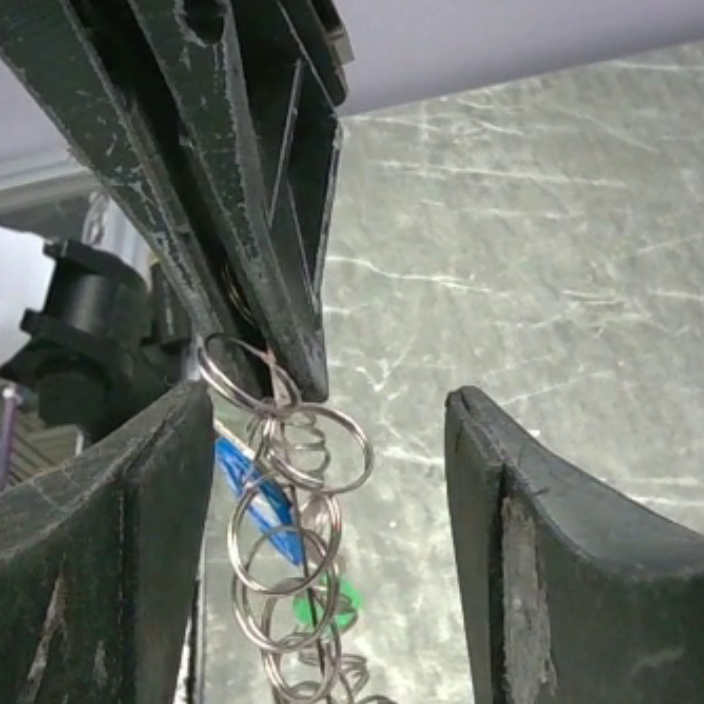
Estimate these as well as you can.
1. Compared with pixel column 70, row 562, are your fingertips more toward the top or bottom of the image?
top
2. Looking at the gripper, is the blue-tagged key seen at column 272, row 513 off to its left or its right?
left
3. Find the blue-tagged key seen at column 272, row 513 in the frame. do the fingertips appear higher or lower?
higher
